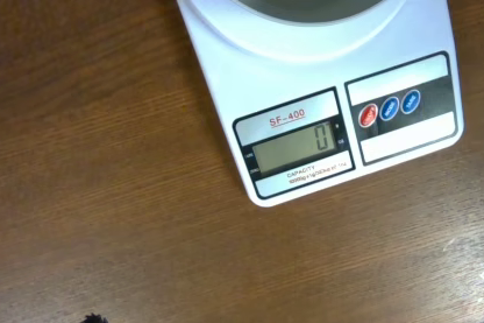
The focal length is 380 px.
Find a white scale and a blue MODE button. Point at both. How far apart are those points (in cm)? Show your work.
White scale: at (332, 71), depth ≈ 23.0 cm
Blue MODE button: at (412, 99), depth ≈ 24.2 cm
Offset in the image plane ≈ 5.4 cm
Depth offset = 24.2 - 23.0 = 1.2 cm
Distance = sqrt(offset in the image plane^2 + depth offset^2) = sqrt(5.4^2 + 1.2^2) = 5.5 cm
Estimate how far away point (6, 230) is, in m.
0.259
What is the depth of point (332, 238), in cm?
28.3
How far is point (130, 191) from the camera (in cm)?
26.0
